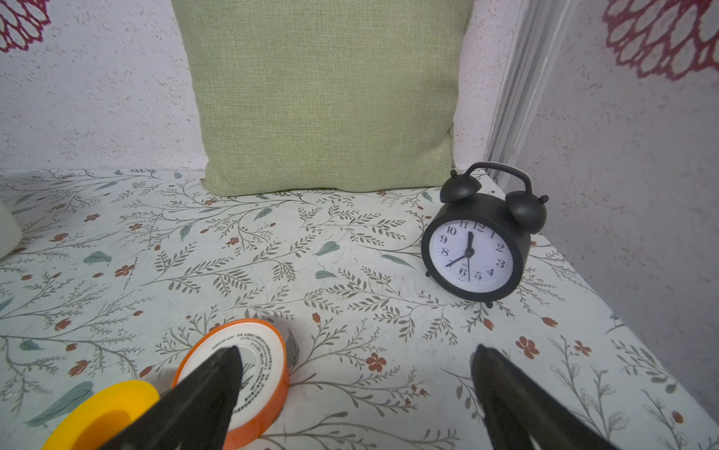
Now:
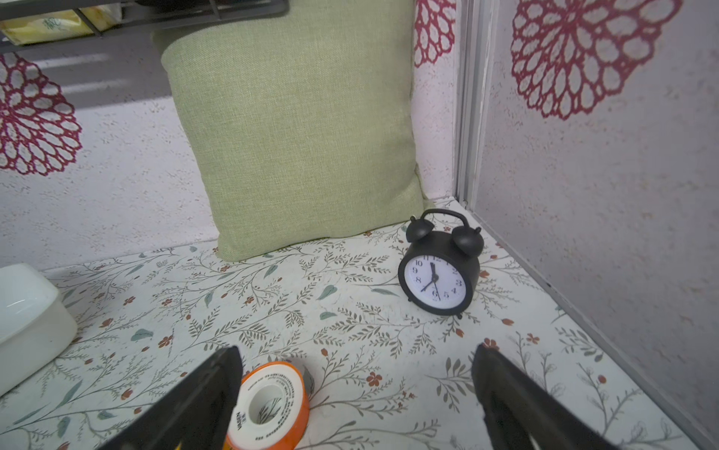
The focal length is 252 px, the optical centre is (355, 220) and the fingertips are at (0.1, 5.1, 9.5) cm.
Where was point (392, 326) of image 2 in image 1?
[404, 301]
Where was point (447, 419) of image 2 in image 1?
[468, 432]
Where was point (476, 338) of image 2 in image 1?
[509, 334]
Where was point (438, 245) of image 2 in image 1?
[486, 210]
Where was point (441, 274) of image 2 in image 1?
[478, 248]
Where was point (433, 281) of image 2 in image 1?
[466, 256]
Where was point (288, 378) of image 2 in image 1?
[267, 343]
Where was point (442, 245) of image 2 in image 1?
[492, 211]
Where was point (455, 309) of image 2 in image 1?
[488, 295]
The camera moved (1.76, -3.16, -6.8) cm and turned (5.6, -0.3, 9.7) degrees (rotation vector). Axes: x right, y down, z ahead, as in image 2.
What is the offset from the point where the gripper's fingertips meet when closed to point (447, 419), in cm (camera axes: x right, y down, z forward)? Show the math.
Match in image 1: (468, 432)
Lens distortion: small
With the camera's turn undone = (468, 432) rotated by (-5.6, 0.3, -9.7) degrees = (519, 453)
Shift in x = 519 - 447 = 72 px
Pixels from centre = 519 - 355 = 164 px
Depth = (focal length * move right - pixels from centre * move ahead) / shift = (252 * 1.76 - 164 * (-6.8)) / 72 = (443.52 - (-1115.2)) / 72 = 1558.72 / 72 = 21.6 cm
Right of the camera: about 7.9 cm
Down from the camera: about 15.9 cm
From the fingertips = (right, down, depth) - fingertips = (7.9, 15.9, 21.6) - (0.1, 5.1, 9.5) = (7.8, 10.8, 12.1) cm
Would closing now pinch that exact spot? no
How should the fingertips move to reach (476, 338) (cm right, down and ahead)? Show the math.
Match in image 1: (509, 334)
Lens distortion: small
With the camera's turn undone = (509, 334) rotated by (-5.6, 0.3, -9.7) degrees = (538, 336)
Shift in x = 538 - 476 = 62 px
Pixels from centre = 538 - 355 = 183 px
Depth = (focal length * move right - pixels from centre * move ahead) / shift = (252 * 1.76 - 183 * (-6.8)) / 62 = (443.52 - (-1244.4)) / 62 = 1687.92 / 62 = 27.2 cm
Right of the camera: about 13.0 cm
Down from the camera: about 11.8 cm
From the fingertips = (right, down, depth) - fingertips = (13.0, 11.8, 27.2) - (0.1, 5.1, 9.5) = (12.9, 6.7, 17.7) cm
Would closing now pinch that exact spot? no
